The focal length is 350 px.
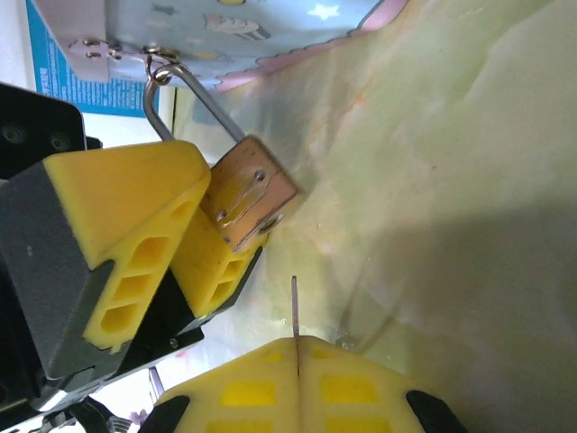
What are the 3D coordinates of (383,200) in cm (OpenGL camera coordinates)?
(2.2, 0.4, -8.4)

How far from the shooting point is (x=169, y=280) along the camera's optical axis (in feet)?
0.465

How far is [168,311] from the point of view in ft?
0.470

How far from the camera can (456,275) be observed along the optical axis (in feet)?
0.218

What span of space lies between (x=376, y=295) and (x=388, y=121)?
42 millimetres

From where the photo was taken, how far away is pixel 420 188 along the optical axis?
0.243 feet

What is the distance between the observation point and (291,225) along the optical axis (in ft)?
0.422

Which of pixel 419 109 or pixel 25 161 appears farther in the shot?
pixel 25 161

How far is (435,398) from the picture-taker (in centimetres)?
6.1

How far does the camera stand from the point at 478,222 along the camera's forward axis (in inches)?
2.45

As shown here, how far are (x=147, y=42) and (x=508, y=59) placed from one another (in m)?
0.102

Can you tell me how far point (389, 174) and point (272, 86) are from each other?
80 mm

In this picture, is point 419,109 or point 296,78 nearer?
point 419,109

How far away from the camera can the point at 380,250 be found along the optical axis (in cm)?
8.6

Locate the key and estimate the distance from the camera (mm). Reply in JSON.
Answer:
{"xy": [295, 308], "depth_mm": 122}

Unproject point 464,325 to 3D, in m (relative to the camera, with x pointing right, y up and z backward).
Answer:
(0.032, -0.020, -0.065)

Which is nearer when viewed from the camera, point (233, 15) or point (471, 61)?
point (471, 61)
